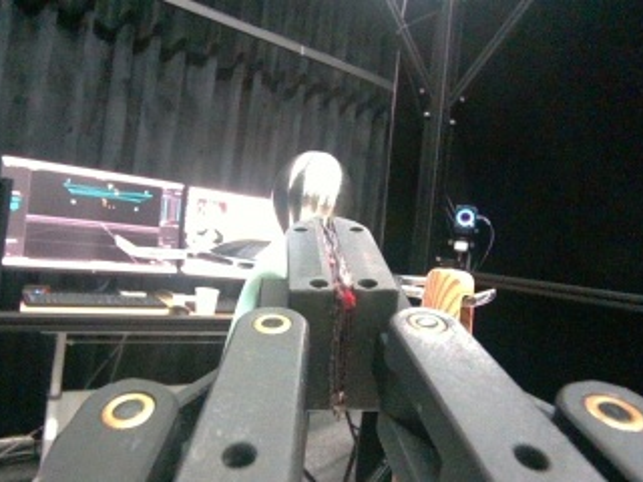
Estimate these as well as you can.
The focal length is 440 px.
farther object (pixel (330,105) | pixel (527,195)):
Pixel (330,105).
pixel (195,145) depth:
2.03 m.
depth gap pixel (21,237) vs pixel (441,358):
1.23 m.
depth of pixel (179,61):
1.97 m.
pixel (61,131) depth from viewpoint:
1.71 m.
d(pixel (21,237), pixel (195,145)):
0.93 m.
